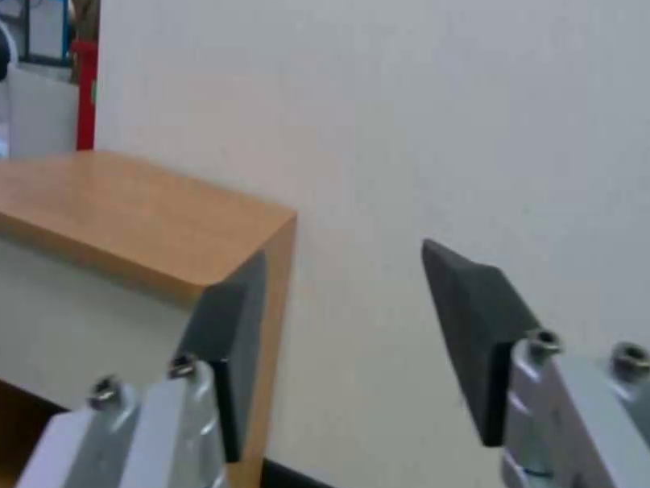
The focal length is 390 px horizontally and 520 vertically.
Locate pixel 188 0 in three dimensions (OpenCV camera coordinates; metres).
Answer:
(-0.239, -0.320, 0.673)

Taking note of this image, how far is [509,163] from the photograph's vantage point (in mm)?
618

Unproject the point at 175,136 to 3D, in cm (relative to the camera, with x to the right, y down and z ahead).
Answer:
(-27.9, -15.1, 72.4)

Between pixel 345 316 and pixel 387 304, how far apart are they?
80mm

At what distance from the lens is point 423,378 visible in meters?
0.711

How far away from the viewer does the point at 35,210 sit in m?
0.430

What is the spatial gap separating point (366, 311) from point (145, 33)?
552 millimetres

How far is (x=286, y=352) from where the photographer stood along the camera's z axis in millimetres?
759

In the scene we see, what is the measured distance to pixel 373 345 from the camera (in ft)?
2.360

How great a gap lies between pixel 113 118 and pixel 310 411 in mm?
573

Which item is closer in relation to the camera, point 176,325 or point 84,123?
point 176,325

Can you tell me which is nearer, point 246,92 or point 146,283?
point 146,283

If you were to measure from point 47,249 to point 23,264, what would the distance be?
0.120ft

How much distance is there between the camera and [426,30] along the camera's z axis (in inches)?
23.93

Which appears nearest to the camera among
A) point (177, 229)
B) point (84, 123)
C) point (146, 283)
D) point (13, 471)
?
point (146, 283)

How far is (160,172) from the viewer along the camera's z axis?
0.706 m

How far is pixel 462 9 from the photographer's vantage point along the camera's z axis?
59.2 cm

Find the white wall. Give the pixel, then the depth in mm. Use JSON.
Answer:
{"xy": [494, 107], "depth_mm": 608}
